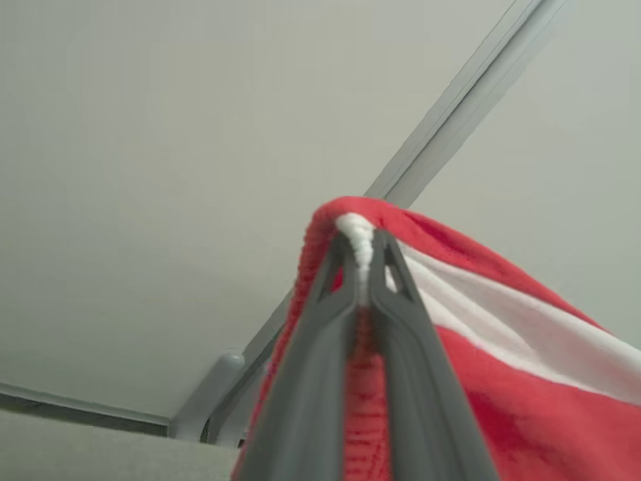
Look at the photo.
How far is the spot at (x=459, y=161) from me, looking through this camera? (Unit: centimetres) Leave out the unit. 50.1
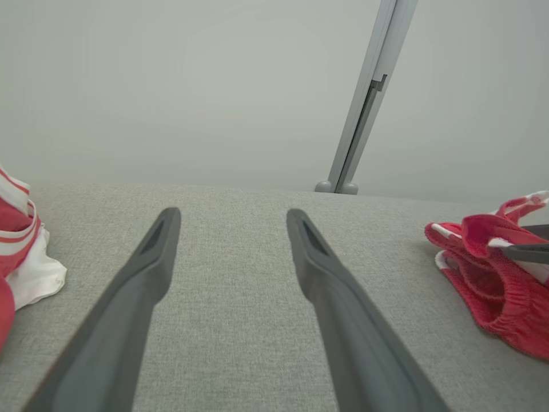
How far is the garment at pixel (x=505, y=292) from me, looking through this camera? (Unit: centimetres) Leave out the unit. 22.7
